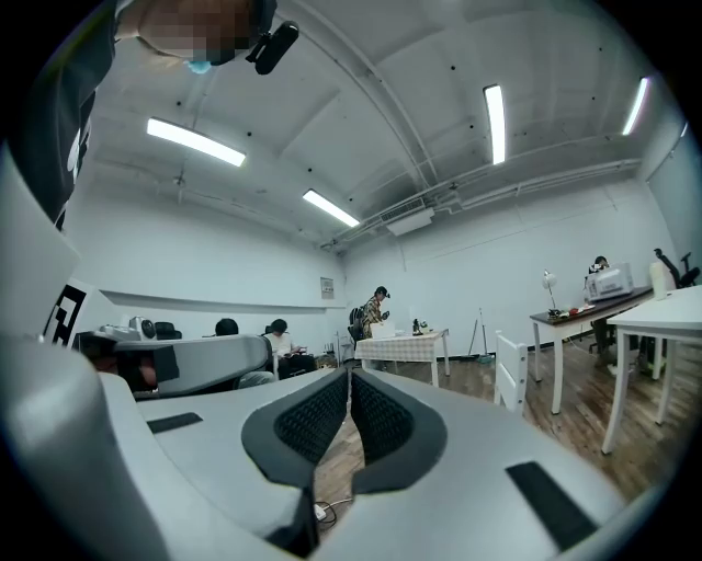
The range from the camera to pixel <411, 228> is 3.4 m.
From the viewpoint of this photo, pixel <408, 270> is 3.6 m away.
From the look of it, pixel <289, 210> is 3.1 m from the camera.
From the viewpoint, pixel <352, 206> is farther than pixel <257, 312> by approximately 0.6 m.
The distance between the lens and pixel <348, 348> is 4.3 m.
The range from the camera to pixel <488, 279> is 2.5 m.
Measured in 3D, the distance from pixel <488, 279> to pixel <352, 206> is 3.1 m.
